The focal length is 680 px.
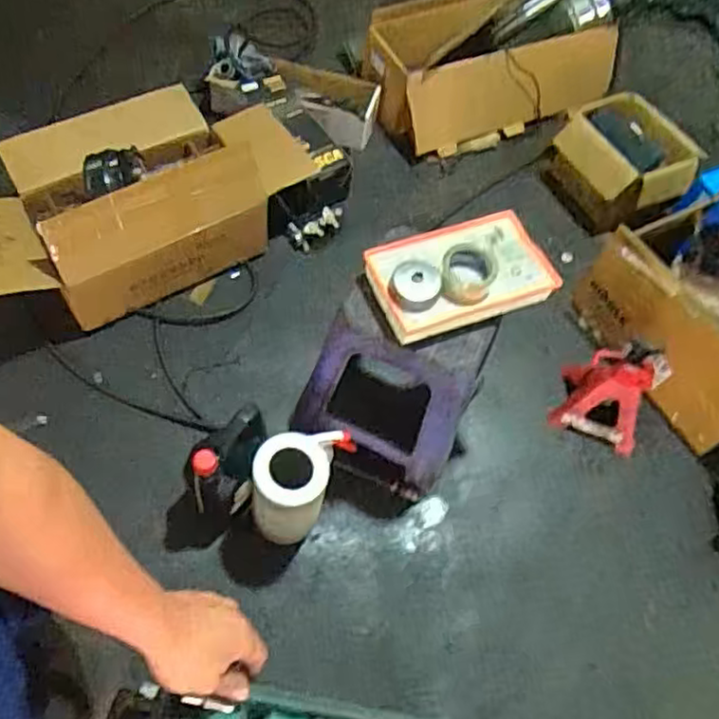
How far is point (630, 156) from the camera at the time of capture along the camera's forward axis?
1917mm

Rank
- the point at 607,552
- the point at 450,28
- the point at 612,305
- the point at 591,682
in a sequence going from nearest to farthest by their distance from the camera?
the point at 591,682
the point at 607,552
the point at 612,305
the point at 450,28

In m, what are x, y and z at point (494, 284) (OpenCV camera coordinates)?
(0.234, -0.139, 1.249)

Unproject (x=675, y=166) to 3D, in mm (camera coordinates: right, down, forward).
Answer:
(849, -534, 1961)

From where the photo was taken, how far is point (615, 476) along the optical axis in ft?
5.677

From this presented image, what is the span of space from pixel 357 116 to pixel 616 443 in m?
1.176

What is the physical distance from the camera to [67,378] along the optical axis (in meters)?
1.680

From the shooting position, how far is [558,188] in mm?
2074

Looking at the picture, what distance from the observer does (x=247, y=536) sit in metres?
1.510

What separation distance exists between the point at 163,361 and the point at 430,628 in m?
0.886

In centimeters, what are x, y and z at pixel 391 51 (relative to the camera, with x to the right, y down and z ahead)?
(8.6, -93.2, 203.6)

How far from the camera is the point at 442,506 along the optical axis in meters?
1.621

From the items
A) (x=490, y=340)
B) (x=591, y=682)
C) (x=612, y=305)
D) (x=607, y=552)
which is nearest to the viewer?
(x=490, y=340)

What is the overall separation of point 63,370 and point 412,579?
1.007 metres

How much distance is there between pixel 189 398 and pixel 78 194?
1.942 ft

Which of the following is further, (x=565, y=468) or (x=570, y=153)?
(x=570, y=153)

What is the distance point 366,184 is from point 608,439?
0.940m

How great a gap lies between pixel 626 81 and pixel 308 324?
1.427m

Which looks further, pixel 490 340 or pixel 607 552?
pixel 607 552

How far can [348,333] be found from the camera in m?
1.272

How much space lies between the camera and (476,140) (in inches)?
84.94

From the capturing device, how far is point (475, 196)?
2107 millimetres

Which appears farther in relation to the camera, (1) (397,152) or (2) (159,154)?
(1) (397,152)
